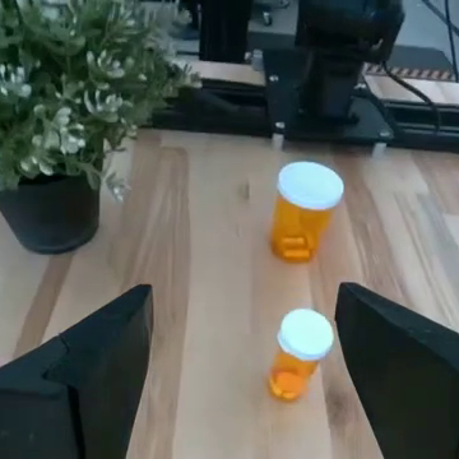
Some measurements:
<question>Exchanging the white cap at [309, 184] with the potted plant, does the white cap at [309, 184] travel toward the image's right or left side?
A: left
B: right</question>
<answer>A</answer>
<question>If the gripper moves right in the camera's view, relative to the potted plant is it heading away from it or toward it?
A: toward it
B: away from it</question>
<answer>B</answer>
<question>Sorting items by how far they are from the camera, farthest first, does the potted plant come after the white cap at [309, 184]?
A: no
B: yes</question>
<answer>B</answer>
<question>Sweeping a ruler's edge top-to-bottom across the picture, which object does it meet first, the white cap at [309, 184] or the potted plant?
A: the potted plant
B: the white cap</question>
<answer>A</answer>
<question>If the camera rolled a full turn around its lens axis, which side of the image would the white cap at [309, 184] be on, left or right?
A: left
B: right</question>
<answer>B</answer>
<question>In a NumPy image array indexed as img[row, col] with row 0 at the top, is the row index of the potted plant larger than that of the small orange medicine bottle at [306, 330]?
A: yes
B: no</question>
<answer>B</answer>
